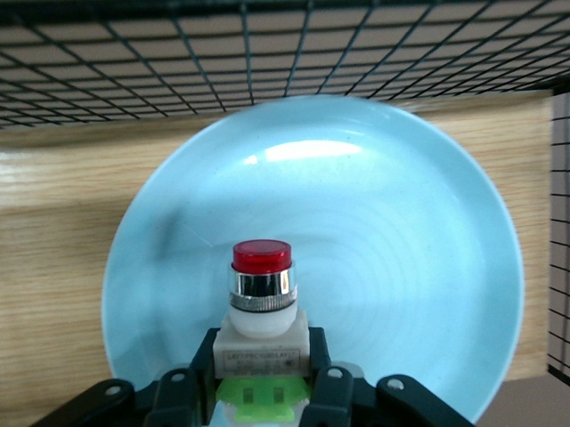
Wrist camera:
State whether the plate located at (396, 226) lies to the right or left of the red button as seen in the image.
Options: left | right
right

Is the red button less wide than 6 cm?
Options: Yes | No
Yes

